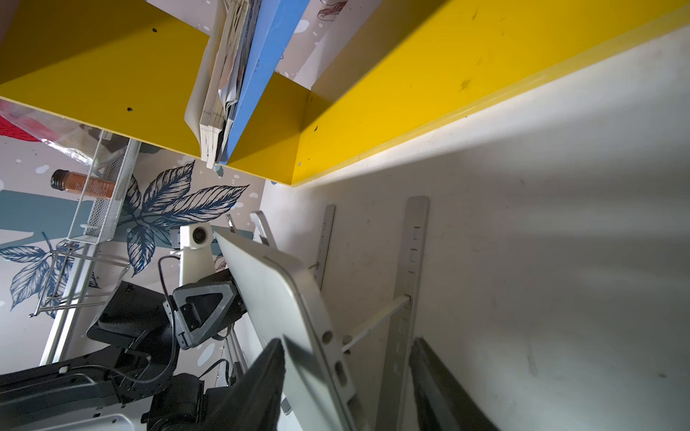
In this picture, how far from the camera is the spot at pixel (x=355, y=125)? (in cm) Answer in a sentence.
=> From the lens, the spot at pixel (x=355, y=125) is about 30.9 cm away.
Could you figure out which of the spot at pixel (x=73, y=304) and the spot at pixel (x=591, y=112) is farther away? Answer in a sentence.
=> Measured from the camera, the farther of the spot at pixel (x=73, y=304) and the spot at pixel (x=591, y=112) is the spot at pixel (x=73, y=304).
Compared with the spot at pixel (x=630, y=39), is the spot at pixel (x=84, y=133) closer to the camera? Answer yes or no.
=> No
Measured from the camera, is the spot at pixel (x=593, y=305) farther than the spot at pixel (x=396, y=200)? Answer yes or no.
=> No
